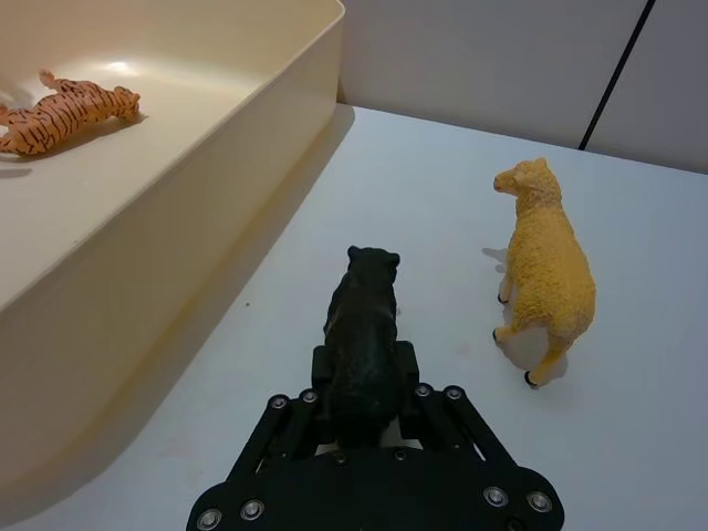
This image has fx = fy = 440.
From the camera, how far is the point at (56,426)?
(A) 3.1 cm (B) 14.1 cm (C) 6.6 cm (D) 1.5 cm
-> (B) 14.1 cm
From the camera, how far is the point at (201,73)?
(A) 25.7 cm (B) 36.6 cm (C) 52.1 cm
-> (B) 36.6 cm
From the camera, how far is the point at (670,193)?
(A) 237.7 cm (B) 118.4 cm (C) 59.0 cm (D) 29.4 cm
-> (D) 29.4 cm
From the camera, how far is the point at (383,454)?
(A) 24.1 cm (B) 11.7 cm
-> (B) 11.7 cm
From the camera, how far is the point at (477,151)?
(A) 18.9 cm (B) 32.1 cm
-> (B) 32.1 cm
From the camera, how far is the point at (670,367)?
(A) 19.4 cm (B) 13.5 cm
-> (A) 19.4 cm
